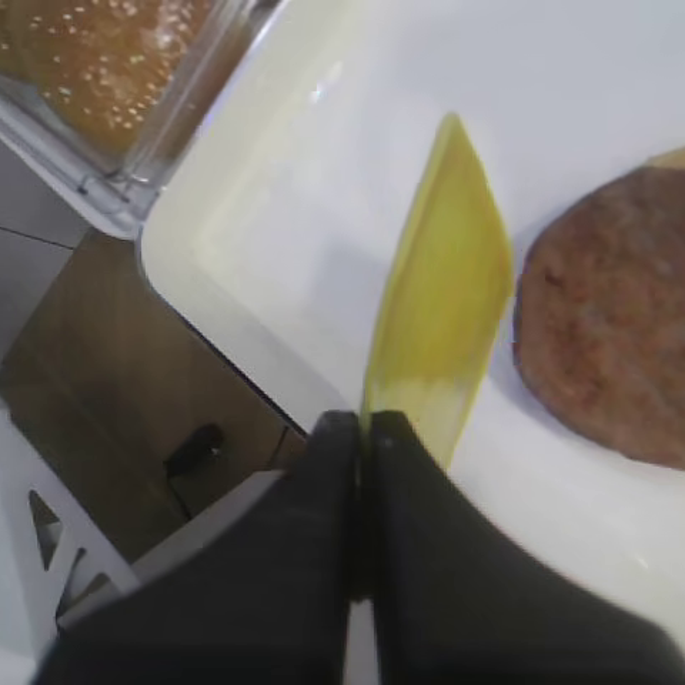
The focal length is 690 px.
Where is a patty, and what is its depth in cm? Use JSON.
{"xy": [668, 314], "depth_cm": 20.4}
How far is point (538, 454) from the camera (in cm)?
24.9
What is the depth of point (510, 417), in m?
0.253
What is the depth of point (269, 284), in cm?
29.2
